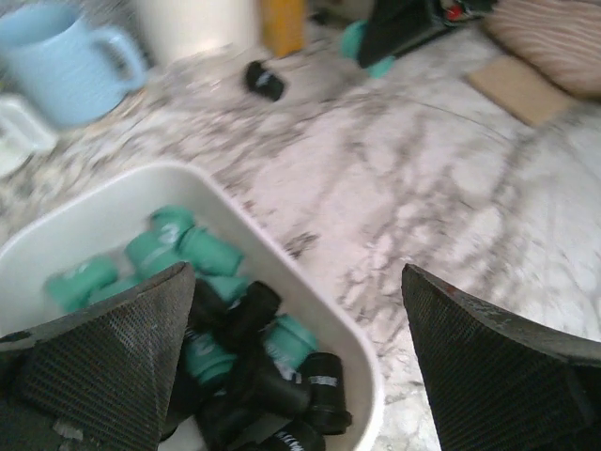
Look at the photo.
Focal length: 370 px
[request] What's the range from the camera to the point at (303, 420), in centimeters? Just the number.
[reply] 20.6
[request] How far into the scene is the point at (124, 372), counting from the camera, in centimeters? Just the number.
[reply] 9.3
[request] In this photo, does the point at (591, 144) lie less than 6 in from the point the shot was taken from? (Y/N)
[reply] N
